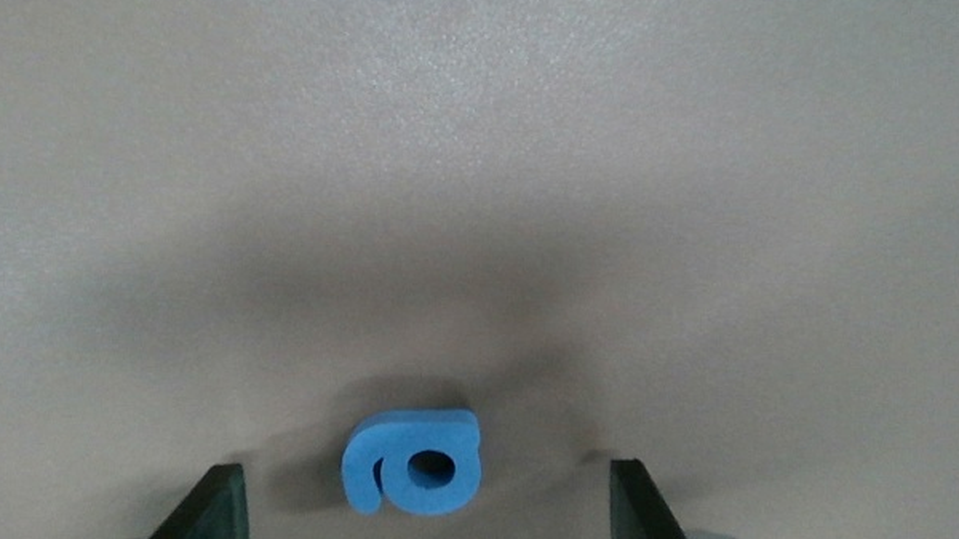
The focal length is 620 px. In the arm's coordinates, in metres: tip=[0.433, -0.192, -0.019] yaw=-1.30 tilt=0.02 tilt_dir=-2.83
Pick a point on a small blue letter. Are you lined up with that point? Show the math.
Small blue letter: at (409, 466)
Going straight down, the gripper lands at: (429, 472)
Offset right in the image ≈ -0.004 m
Offset up in the image ≈ 0.007 m
Image right, in the arm's axes = (cos(yaw), sin(yaw)) = (cos(-1.30), sin(-1.30)) = (0.267, -0.964)
Image up, in the arm's axes = (-sin(yaw), cos(yaw)) = (0.964, 0.267)
Move = offset right × image right + offset up × image up = -0.004 × (0.267, -0.964) + 0.007 × (0.964, 0.267) = (0.006, 0.006) m
Goal = tip + move = (0.433, -0.192) + (0.006, 0.006) = (0.439, -0.186) m
Distance to move = √(0.006² + 0.006²) = 0.008 m
Lined up (within 0.02 m)? 0.008 < 0.02, so yes
